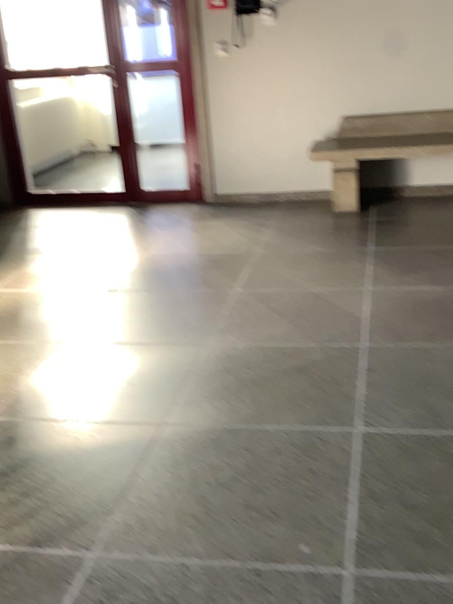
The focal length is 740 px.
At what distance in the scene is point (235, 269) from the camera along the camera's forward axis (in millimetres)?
4199

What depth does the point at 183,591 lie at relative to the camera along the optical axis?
6.16 ft

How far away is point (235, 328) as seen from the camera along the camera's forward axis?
3.42m

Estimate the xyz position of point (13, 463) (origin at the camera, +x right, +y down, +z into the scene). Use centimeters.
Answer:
(-72, 54, 250)

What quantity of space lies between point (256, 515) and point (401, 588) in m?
0.48

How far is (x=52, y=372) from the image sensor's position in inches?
123

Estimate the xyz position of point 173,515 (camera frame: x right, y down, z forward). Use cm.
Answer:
(-16, 62, 217)

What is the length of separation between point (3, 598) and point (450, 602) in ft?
3.64

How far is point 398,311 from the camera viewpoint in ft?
11.2

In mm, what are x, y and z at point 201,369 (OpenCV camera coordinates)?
(-105, 280, 3054)

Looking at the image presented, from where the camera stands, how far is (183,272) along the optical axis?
4.21m

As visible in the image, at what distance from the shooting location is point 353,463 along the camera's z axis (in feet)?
7.65

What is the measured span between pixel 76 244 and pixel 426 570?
3536mm

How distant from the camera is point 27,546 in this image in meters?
2.09

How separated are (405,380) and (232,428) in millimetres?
700

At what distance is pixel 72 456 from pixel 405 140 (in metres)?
3.39

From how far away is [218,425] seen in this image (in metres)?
2.64
